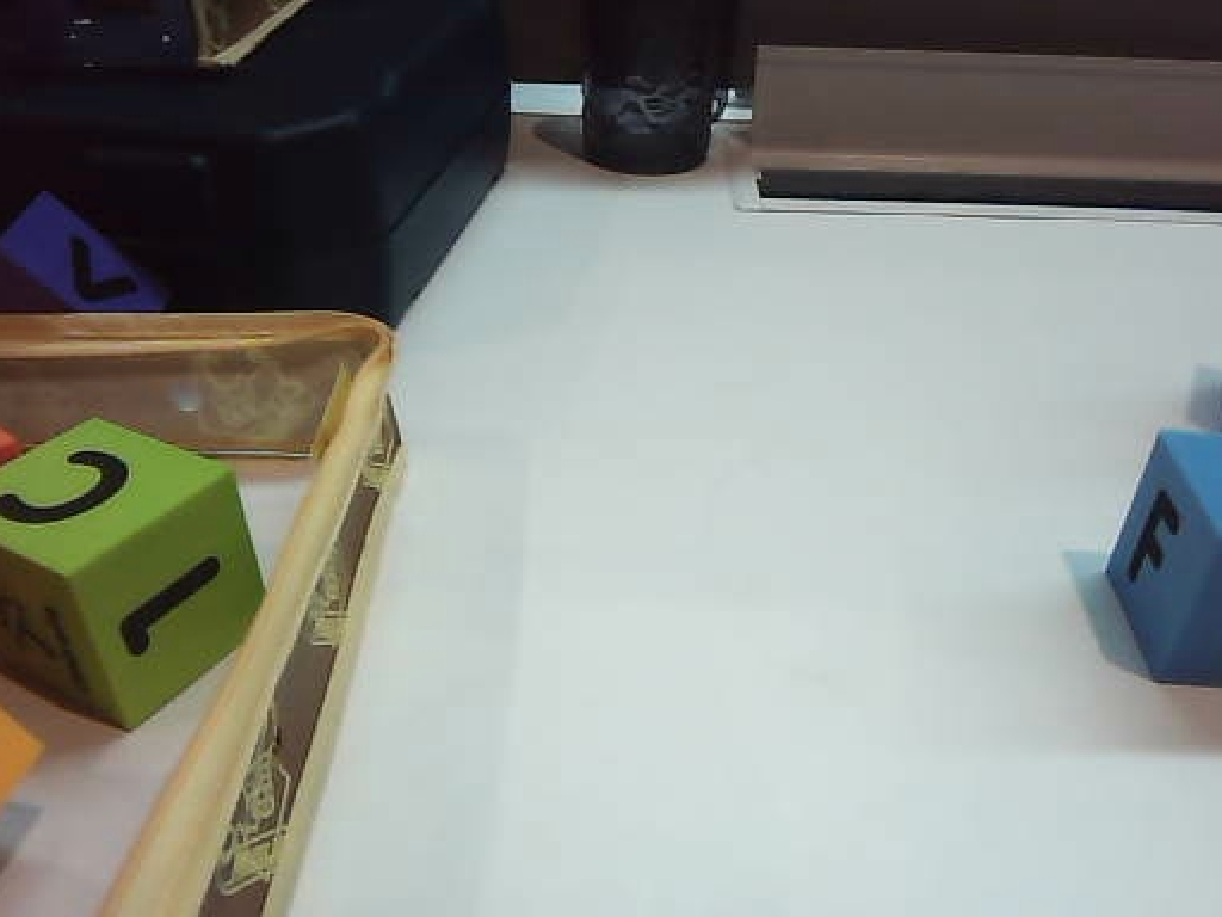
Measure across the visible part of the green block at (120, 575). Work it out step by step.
Physical size ≈ 7.1 cm
Edges: (50, 442), (181, 689)
Apparent size = sqrt((181 - 50)^2 + (689 - 442)^2) = 280 px
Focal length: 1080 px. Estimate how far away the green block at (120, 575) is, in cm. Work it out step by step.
Depth = focal length * physical size / apparent size = 1080 * 7.1 / 280 = 27.4 cm
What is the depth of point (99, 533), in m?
0.254
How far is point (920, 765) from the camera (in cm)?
27.6
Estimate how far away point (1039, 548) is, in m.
0.349
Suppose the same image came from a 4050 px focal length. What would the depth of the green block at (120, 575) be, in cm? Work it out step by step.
Depth = focal length * physical size / apparent size = 4050 * 7.1 / 280 = 102.7 cm
